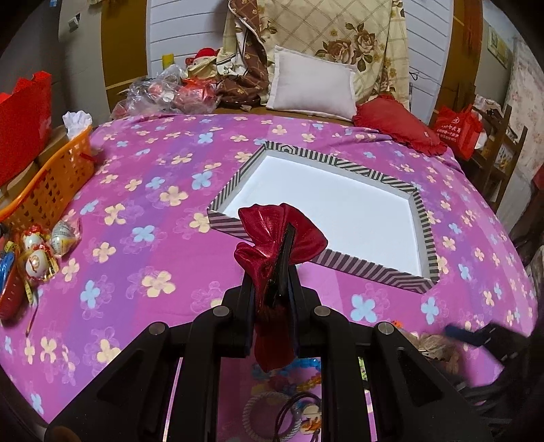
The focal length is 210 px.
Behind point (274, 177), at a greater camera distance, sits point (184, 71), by 33.9 cm.
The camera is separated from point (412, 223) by 32.2 cm.
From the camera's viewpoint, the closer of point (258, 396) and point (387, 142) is point (258, 396).
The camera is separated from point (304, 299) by 8.6 cm.
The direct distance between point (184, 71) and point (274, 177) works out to 80.3 cm.
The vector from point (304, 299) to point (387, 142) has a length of 71.6 cm.
